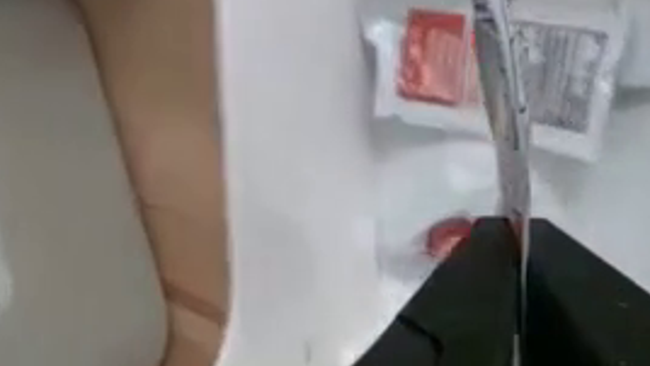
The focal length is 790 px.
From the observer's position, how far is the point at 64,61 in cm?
22.6

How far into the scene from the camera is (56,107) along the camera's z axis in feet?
0.716

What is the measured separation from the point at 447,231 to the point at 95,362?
0.309 feet

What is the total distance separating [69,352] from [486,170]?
0.354ft

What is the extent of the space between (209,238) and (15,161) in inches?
2.10

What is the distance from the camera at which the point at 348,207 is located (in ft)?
0.597

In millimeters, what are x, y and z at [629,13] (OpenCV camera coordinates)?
(65, -36, 159)

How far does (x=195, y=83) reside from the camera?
222mm

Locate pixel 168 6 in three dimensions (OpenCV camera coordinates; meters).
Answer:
(-0.043, -0.049, 0.224)

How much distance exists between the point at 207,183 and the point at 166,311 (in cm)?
4.1

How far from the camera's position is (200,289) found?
0.231 metres

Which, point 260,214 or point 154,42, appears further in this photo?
point 154,42

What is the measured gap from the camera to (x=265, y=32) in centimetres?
15.5

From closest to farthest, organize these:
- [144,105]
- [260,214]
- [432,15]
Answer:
[260,214]
[432,15]
[144,105]

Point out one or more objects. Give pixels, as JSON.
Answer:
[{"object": "thin white packet", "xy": [481, 39]}]

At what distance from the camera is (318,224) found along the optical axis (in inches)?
6.81

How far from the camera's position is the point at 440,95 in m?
0.181

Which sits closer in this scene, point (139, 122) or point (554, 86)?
point (554, 86)
